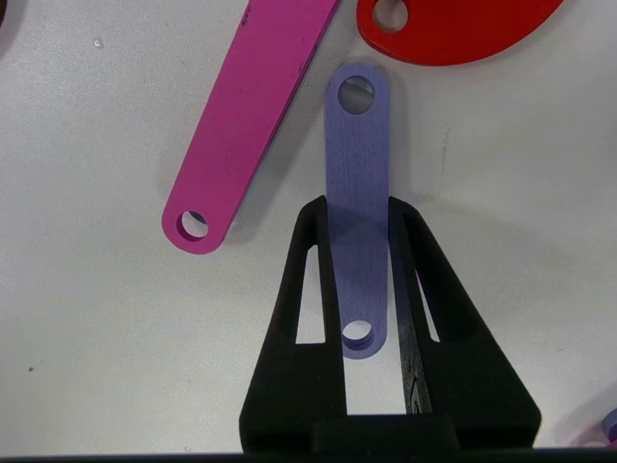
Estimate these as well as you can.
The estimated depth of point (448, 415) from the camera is 6 centimeters.
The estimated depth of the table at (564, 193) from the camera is 12 centimeters.
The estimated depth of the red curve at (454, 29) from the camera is 10 centimeters.
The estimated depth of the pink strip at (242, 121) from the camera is 12 centimeters.
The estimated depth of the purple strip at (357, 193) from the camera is 11 centimeters.
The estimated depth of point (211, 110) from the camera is 12 centimeters.
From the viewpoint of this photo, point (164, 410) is 17 centimeters away.
